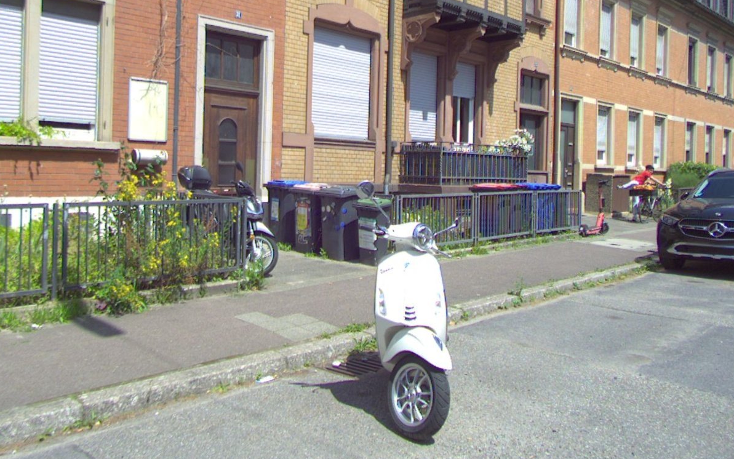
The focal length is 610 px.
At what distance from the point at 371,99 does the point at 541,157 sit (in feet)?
23.4

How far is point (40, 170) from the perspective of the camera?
7.46 meters

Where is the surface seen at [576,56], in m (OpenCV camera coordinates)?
(6.04, -4.87, 18.48)

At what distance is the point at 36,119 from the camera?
737cm

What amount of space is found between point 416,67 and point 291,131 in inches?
160

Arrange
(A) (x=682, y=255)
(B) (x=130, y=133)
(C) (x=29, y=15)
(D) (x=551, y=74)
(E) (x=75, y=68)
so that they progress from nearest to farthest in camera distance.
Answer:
(C) (x=29, y=15), (E) (x=75, y=68), (B) (x=130, y=133), (A) (x=682, y=255), (D) (x=551, y=74)

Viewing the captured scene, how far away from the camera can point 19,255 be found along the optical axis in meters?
5.23

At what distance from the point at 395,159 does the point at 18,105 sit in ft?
24.9

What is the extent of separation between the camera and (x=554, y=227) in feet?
42.7

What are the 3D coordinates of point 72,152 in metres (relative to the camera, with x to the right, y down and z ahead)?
(-3.96, -0.97, 7.75)

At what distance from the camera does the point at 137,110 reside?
27.6ft

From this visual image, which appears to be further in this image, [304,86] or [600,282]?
[304,86]

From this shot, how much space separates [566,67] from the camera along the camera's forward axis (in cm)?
1820

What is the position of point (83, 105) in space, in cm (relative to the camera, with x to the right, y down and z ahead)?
(-393, -164, 793)

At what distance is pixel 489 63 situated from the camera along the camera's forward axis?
49.8ft

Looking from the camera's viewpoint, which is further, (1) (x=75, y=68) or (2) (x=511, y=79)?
(2) (x=511, y=79)

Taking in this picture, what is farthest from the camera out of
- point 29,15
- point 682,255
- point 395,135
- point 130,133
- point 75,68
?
point 395,135

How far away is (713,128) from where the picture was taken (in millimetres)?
28422

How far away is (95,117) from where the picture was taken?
8058 mm

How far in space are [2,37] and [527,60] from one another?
1303 centimetres

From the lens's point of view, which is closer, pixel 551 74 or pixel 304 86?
pixel 304 86

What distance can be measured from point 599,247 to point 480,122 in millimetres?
4560

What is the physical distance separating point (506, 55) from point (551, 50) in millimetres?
3078
